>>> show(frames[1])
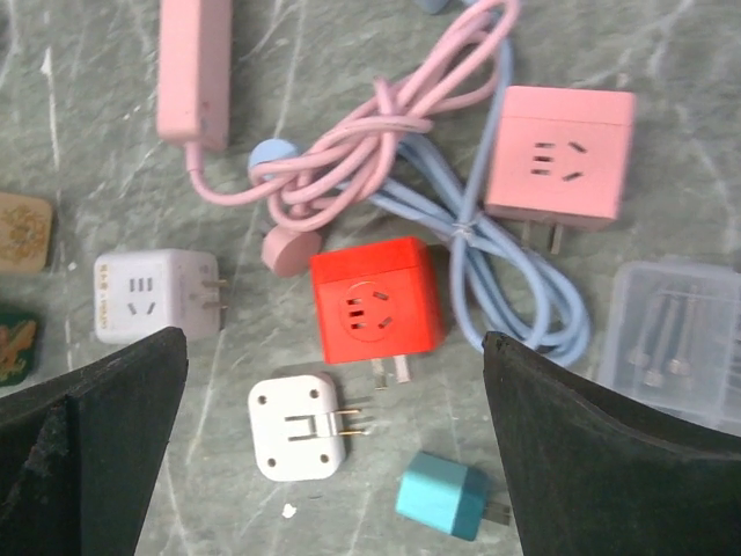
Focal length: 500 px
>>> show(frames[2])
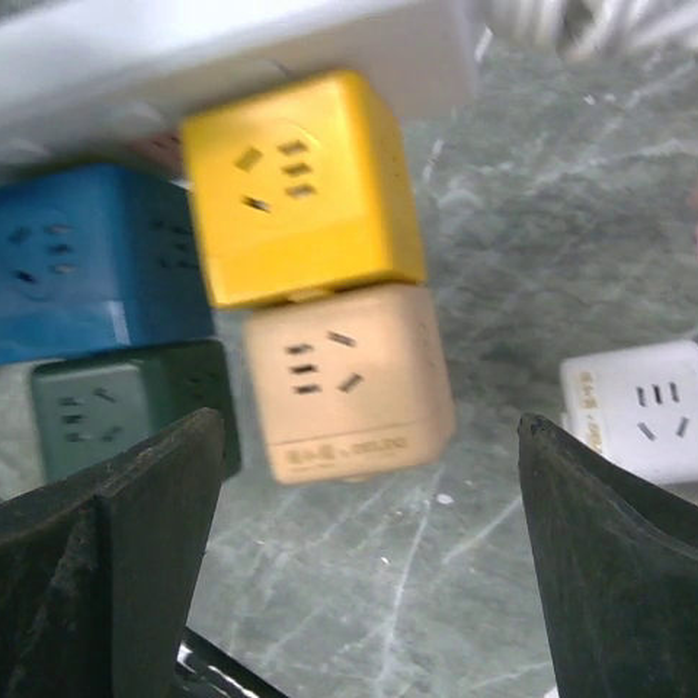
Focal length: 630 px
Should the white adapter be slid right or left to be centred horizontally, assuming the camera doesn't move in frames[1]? right
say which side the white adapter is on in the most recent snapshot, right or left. right
